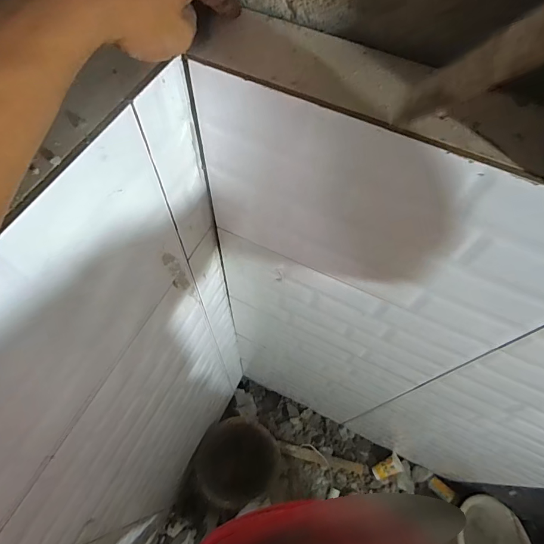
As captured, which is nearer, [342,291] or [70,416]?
[70,416]

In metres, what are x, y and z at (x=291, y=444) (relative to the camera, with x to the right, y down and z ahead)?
(0.072, 0.645, 1.407)

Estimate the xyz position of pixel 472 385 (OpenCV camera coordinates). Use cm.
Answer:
(32.5, 18.4, 61.1)

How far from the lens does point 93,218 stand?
0.999 feet

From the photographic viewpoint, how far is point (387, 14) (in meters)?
0.305

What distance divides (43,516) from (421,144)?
55.7 centimetres

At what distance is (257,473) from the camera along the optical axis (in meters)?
1.164

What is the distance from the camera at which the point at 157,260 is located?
1.424 ft

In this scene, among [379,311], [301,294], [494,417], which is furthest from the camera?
[494,417]

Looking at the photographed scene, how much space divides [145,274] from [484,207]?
338 mm

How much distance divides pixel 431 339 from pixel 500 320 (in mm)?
122

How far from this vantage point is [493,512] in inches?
47.91

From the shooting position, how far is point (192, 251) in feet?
1.701

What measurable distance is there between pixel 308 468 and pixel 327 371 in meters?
0.666

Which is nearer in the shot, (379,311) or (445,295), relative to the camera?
(445,295)

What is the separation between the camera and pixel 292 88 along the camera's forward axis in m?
0.308

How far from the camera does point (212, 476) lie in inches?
46.28

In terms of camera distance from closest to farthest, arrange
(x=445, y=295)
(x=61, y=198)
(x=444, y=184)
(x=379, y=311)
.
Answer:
(x=61, y=198)
(x=444, y=184)
(x=445, y=295)
(x=379, y=311)

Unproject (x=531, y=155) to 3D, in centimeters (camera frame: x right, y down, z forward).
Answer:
(19.3, -8.7, 28.0)

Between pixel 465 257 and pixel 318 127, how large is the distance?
187mm

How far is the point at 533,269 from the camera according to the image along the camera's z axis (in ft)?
1.095

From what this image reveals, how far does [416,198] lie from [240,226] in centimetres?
25.4

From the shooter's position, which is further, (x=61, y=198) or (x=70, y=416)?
(x=70, y=416)
